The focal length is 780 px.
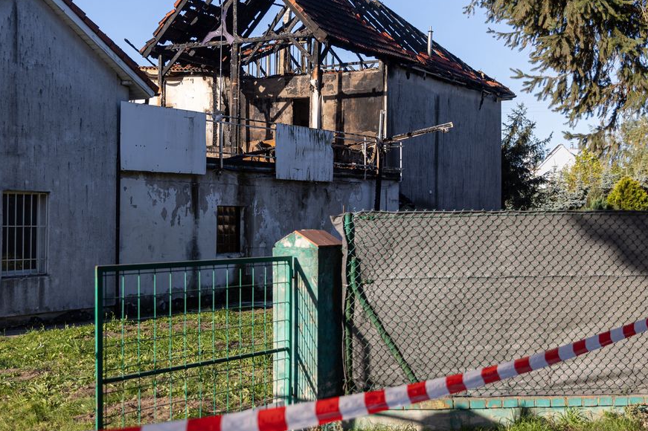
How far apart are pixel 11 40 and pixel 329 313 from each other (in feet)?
30.9

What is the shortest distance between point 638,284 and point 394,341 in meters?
1.99

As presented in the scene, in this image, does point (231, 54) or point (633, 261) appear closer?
point (633, 261)

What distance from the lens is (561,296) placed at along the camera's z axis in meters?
6.19

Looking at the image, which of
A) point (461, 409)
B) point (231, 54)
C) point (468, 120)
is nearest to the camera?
point (461, 409)

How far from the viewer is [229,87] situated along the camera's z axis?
25643 mm

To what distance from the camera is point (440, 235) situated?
6.03 metres

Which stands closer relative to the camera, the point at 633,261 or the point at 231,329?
the point at 633,261

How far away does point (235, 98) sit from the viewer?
22.6 m

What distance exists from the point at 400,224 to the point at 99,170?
9621 mm

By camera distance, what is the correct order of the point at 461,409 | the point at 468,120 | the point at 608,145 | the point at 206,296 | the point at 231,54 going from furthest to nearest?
the point at 468,120 > the point at 231,54 > the point at 206,296 > the point at 608,145 > the point at 461,409

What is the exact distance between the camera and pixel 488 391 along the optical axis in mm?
6027

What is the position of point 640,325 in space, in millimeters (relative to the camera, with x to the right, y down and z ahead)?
(2344, 818, 5971)

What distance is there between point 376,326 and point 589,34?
772cm

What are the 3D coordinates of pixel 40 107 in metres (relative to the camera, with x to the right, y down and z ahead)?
(-4.92, -1.88, 13.20)

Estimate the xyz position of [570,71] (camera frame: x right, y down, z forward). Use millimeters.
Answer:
(3810, -2231, 12299)

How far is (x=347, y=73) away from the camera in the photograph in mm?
23286

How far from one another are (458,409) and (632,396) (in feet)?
4.56

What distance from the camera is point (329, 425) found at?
574 cm

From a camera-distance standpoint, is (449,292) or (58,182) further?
(58,182)

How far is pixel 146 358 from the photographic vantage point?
8.73m

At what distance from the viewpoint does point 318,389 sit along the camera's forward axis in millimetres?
5763

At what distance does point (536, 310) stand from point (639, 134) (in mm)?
7956
